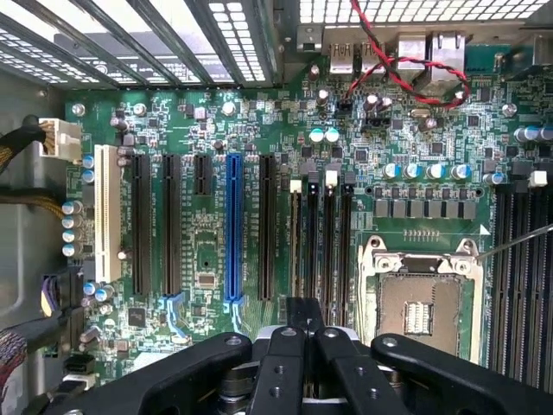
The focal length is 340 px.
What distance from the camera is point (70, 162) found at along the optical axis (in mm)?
226

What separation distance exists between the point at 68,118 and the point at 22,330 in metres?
0.14

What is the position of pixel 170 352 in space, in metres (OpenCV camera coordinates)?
(-0.071, 0.094, 0.227)

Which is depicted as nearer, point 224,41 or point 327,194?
point 224,41

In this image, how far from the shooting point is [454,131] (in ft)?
0.68

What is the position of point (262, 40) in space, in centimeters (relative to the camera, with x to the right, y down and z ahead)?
(-0.6, -7.5, 14.8)

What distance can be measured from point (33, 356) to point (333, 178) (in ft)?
0.73

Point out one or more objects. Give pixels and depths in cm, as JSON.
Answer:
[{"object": "open processor socket", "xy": [419, 303], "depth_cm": 21.2}, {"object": "ram", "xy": [298, 243], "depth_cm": 21.5}]

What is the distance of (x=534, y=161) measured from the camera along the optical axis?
0.674 ft

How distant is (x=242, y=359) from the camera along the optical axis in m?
0.10

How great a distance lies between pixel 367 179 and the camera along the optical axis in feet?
0.70

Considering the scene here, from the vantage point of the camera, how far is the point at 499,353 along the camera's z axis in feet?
0.69

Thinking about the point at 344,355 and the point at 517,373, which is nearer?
the point at 344,355

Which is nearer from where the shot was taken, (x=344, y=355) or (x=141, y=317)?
(x=344, y=355)

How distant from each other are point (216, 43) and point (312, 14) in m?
0.05

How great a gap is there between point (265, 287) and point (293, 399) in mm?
142

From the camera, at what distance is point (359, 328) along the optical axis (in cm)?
21.5

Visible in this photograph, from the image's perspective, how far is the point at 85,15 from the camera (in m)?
0.13
